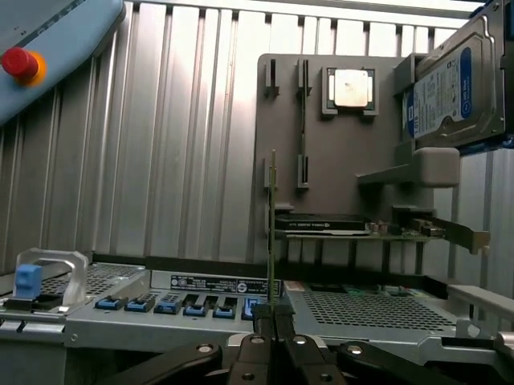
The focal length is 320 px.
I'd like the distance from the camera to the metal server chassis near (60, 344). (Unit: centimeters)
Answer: It's about 20.0 cm away.
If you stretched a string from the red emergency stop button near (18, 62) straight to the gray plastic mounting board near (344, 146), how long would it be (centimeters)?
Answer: Just about 34.9 cm.
